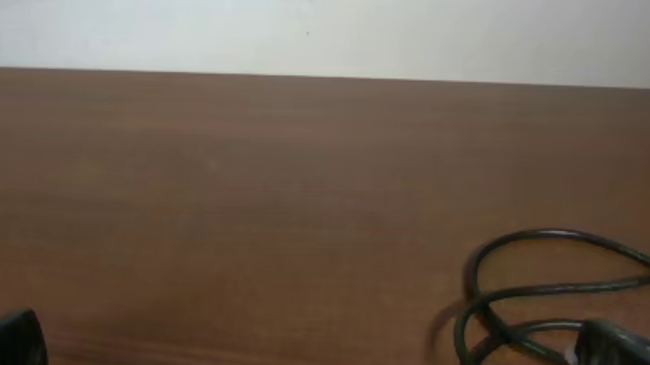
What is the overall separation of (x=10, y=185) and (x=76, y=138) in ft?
0.279

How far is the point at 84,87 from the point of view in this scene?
1.997 feet

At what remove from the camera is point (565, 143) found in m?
0.499

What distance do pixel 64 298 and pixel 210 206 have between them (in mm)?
121

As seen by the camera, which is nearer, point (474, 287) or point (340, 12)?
point (474, 287)

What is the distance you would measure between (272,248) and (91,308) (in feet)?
0.392

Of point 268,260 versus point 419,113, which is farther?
point 419,113

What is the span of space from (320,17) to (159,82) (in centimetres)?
19.9

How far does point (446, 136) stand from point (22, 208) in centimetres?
36.6

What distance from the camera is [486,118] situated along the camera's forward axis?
54.1 cm

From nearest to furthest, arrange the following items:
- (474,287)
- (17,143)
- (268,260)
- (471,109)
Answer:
(474,287) → (268,260) → (17,143) → (471,109)

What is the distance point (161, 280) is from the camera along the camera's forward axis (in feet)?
1.147

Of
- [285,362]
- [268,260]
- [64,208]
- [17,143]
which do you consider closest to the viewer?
[285,362]

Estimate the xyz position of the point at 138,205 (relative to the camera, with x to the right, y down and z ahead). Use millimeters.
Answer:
(-144, 17, 418)

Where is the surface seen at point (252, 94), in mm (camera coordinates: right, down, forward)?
(-80, -96, 589)

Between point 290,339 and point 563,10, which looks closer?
point 290,339

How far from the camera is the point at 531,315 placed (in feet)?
1.076

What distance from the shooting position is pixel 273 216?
40.6cm

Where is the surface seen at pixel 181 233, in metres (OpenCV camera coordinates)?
(-0.103, 0.036, 0.391)

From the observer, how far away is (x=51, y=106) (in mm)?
566

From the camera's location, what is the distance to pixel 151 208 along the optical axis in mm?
414

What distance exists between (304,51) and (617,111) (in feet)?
1.099

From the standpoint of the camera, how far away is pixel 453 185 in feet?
1.456
